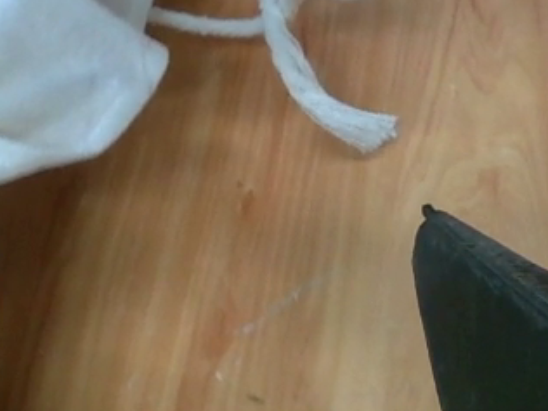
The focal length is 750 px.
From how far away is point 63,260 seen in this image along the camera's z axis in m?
0.328

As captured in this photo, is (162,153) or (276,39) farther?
(162,153)

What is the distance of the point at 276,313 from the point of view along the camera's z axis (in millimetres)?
266

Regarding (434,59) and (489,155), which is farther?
(434,59)

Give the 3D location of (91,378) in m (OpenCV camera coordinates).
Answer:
(-0.073, 0.068, 0.300)

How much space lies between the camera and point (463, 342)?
12.7 centimetres

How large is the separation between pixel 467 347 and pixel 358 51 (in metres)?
0.176

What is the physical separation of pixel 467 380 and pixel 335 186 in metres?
0.149

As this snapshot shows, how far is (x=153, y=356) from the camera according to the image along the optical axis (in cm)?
28.8

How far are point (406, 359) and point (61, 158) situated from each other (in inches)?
4.73

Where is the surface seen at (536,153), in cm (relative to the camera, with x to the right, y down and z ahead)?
(8.0, -1.6, 23.5)

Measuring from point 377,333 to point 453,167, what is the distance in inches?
2.31

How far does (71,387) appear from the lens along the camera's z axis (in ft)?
0.996

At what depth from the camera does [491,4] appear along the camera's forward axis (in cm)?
25.7

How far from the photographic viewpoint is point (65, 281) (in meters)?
0.324

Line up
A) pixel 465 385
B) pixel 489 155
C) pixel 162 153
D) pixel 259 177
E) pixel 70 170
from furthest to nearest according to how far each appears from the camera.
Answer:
1. pixel 70 170
2. pixel 162 153
3. pixel 259 177
4. pixel 489 155
5. pixel 465 385

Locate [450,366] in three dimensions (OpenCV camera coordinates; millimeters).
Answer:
(30, 27, 133)

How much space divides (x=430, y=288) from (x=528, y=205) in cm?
10.2

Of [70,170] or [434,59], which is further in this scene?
[70,170]

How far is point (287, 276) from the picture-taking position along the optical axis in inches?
10.53

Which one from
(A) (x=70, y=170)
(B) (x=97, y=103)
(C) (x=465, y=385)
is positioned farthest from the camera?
(A) (x=70, y=170)

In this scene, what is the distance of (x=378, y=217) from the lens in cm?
25.6

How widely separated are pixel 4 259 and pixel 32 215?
0.080 feet
